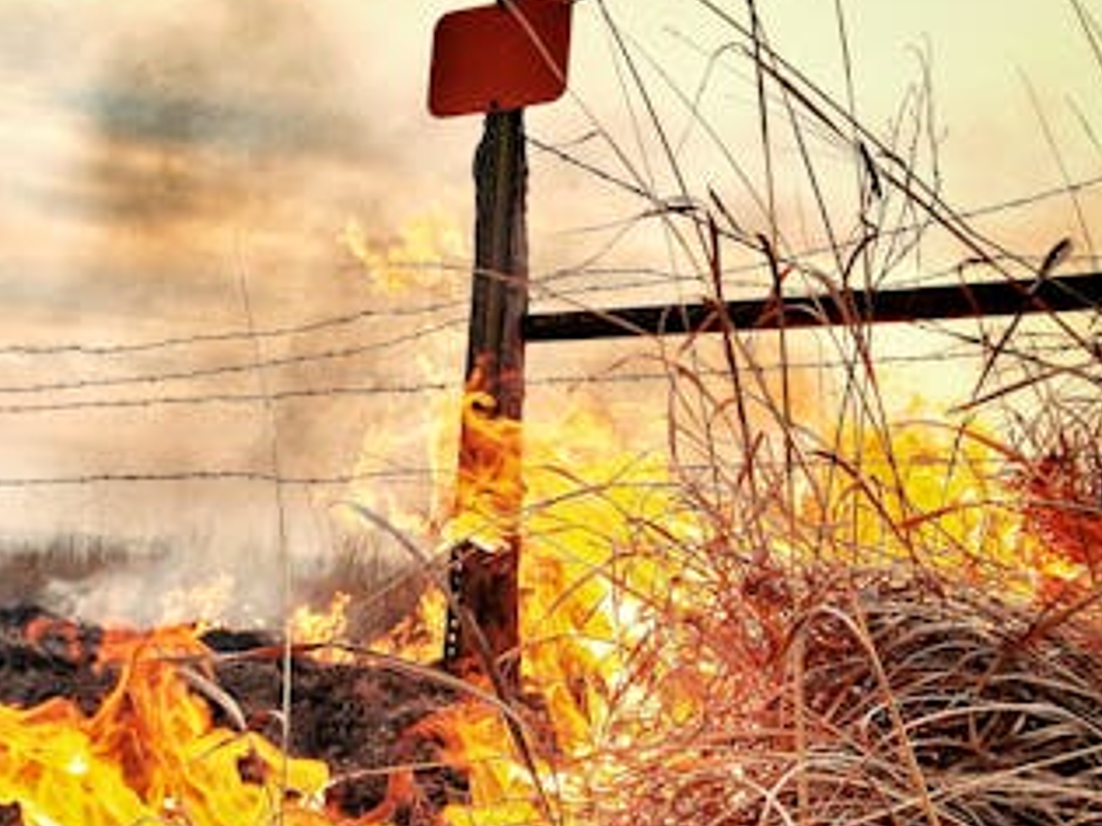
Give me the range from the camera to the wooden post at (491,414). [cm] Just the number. 340
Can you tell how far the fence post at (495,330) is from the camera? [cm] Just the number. 343
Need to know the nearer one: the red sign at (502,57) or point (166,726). point (166,726)
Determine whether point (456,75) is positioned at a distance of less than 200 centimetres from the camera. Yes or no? no
